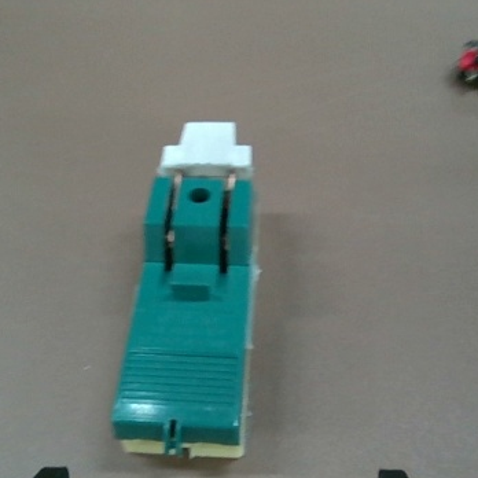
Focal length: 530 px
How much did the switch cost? The photo can't tell us that.
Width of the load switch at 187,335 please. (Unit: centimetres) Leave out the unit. 4.5
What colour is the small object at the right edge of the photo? Red and black
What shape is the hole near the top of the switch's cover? The hole is round.
